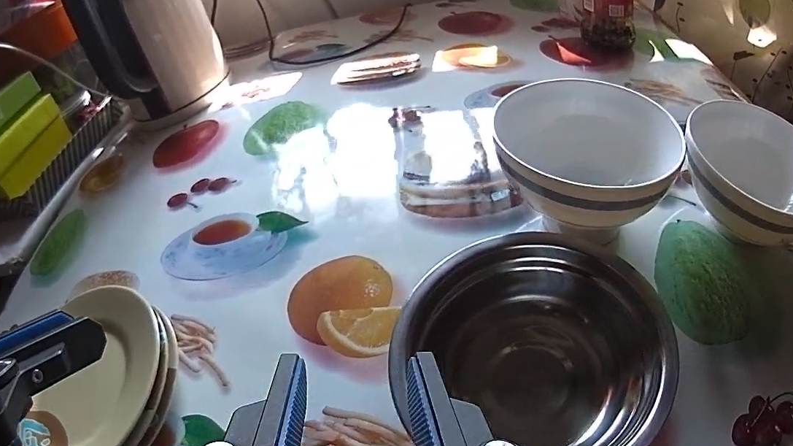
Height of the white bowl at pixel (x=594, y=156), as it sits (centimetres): 7.3
